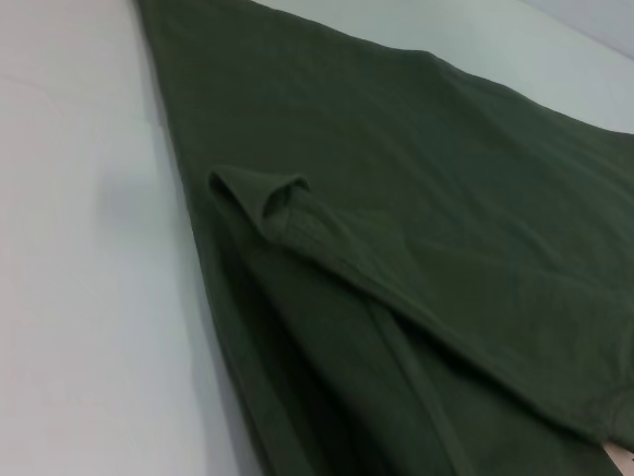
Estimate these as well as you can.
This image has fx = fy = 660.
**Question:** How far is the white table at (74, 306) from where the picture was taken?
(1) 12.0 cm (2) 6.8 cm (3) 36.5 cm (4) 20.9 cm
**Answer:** (4)

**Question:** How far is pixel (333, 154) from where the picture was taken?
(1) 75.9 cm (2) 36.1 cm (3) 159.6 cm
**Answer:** (2)

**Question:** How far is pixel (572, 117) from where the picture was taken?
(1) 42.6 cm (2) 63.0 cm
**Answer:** (2)

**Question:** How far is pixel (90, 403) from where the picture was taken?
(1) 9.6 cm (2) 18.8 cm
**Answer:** (2)

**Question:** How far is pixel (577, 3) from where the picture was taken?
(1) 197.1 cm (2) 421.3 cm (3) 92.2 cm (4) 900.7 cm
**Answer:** (3)

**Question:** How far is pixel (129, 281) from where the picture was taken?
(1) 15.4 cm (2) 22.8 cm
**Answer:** (2)

